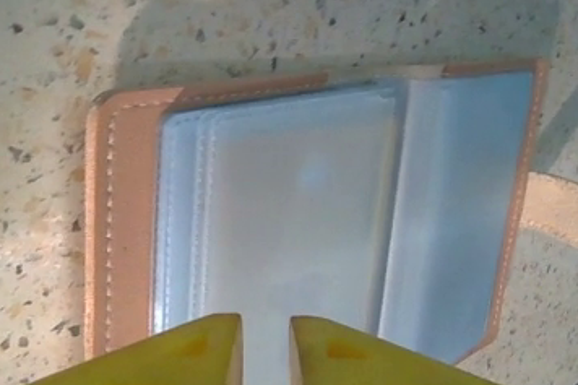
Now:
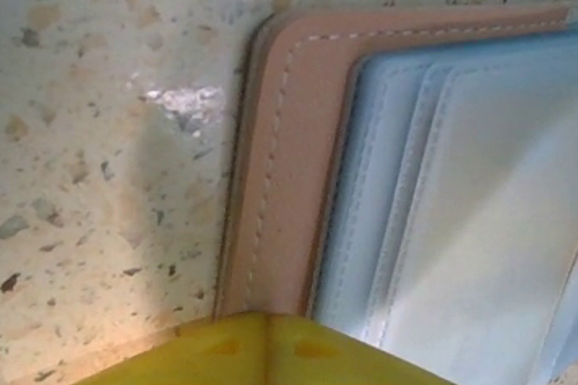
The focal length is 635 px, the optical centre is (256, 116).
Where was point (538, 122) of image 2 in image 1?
[306, 154]
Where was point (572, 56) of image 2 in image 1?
[323, 103]
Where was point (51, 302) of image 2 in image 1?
out of view
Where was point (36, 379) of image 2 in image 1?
out of view
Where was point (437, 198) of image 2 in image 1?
[226, 211]
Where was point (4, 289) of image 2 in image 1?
out of view
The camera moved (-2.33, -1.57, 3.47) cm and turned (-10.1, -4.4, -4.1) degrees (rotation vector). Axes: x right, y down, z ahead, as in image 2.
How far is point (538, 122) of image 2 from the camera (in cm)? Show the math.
Same point in image 1: (306, 154)
Lens distortion: small
Without the rotation = (306, 154) rotated by (10.1, 4.4, 4.1) degrees = (357, 47)
Disparity in x = 357 - 538 = -181 px
Pixels from centre = 357 - 256 = 101 px
Depth = (focal length * move right - pixels from centre * move ahead) / disparity = (635 * (-2.33) - 101 * 3.47) / (-181) = (-1479.55 - 350.47) / (-181) = -1830.02 / (-181) = 10.1 cm
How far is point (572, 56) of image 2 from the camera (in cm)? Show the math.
Same point in image 1: (323, 103)
Lens distortion: small
Without the rotation = (323, 103) rotated by (10.1, 4.4, 4.1) degrees = (380, -5)
Disparity in x = 380 - 572 = -192 px
Pixels from centre = 380 - 256 = 124 px
Depth = (focal length * move right - pixels from centre * move ahead) / disparity = (635 * (-2.33) - 124 * 3.47) / (-192) = (-1479.55 - 430.28) / (-192) = -1909.83 / (-192) = 9.9 cm
